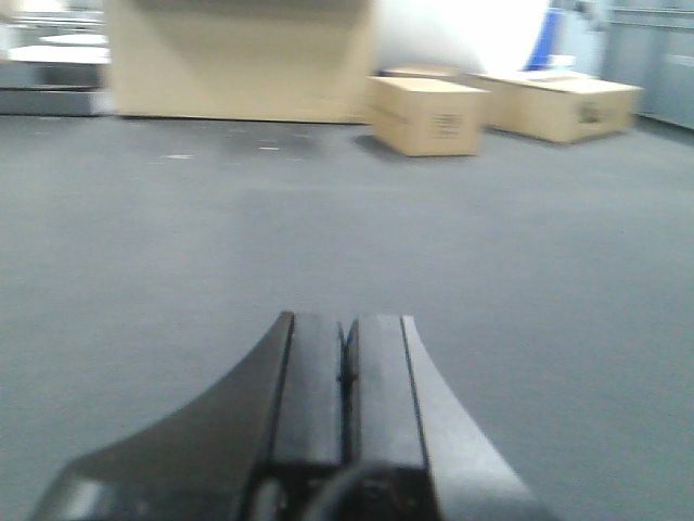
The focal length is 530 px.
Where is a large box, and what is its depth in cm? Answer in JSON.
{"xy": [425, 116], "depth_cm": 77.1}
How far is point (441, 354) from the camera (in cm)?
35.1
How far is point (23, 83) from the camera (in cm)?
93.1
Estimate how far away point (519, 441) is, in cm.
28.4
